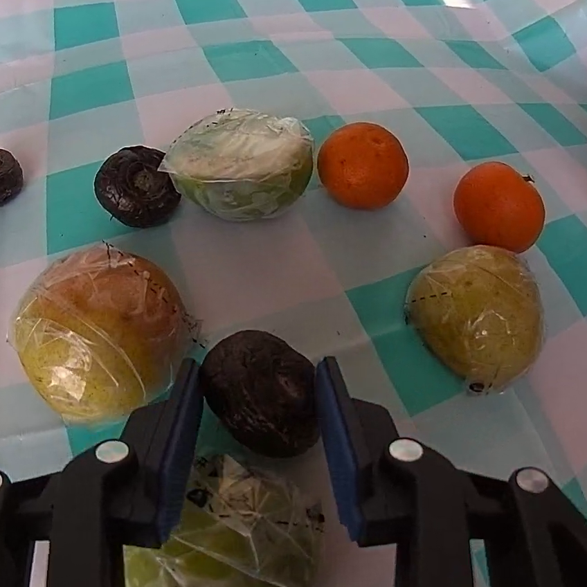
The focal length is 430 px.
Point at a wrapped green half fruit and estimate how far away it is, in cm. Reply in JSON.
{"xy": [241, 163], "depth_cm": 15.6}
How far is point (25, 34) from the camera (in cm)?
28.8
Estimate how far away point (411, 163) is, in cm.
22.1
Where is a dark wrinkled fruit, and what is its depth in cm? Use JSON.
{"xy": [261, 392], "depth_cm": 11.0}
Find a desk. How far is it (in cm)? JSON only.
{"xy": [263, 19], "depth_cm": 33.1}
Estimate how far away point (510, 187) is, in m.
0.159
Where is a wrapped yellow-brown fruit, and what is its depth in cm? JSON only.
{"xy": [100, 329], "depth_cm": 11.8}
